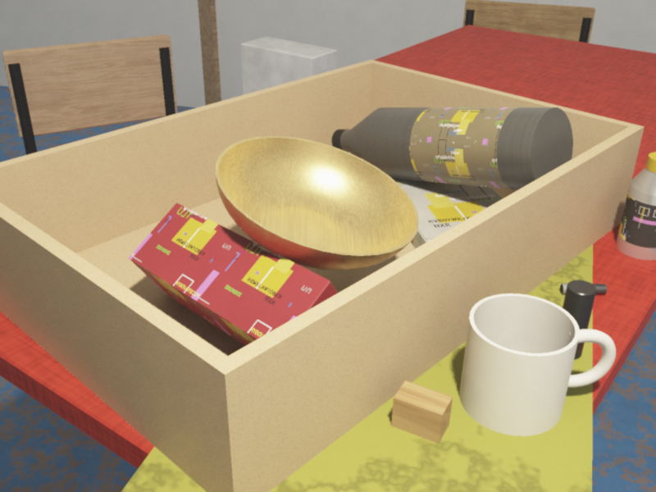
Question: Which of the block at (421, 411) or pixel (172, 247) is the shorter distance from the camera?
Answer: The block at (421, 411)

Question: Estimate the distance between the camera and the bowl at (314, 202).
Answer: 706 millimeters

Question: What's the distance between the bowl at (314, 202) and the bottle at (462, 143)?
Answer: 185 millimeters

